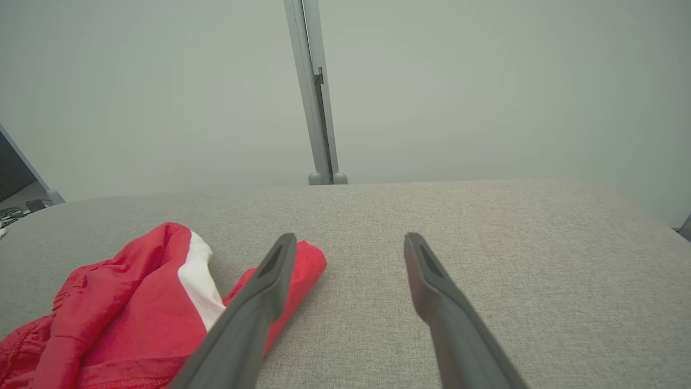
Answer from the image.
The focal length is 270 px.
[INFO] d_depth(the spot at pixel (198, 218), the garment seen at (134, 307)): 7.2 inches
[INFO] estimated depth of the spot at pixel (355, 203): 14.6 inches
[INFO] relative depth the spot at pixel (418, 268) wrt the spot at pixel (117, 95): -24.1 inches
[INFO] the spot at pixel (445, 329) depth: 2.7 inches
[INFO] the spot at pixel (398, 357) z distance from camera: 7.5 inches
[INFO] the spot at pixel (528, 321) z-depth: 8.1 inches
